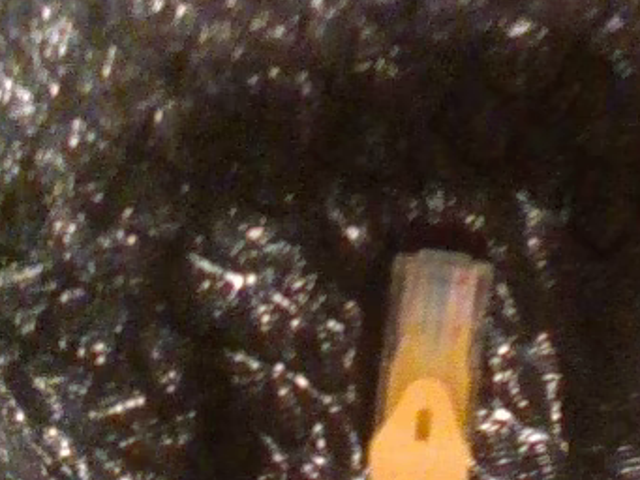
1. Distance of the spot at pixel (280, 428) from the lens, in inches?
It's about 5.6 inches away.
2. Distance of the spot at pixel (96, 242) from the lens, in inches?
It's about 5.2 inches away.
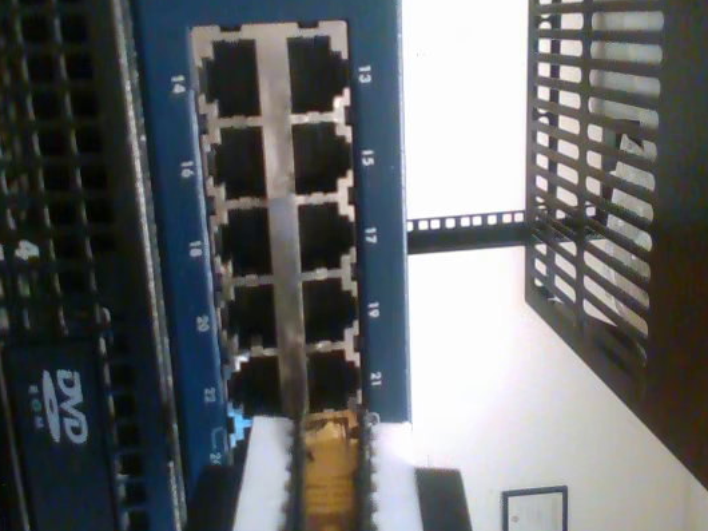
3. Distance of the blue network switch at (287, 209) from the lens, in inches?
It's about 5.6 inches away.
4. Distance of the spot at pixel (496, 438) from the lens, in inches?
It's about 116.3 inches away.
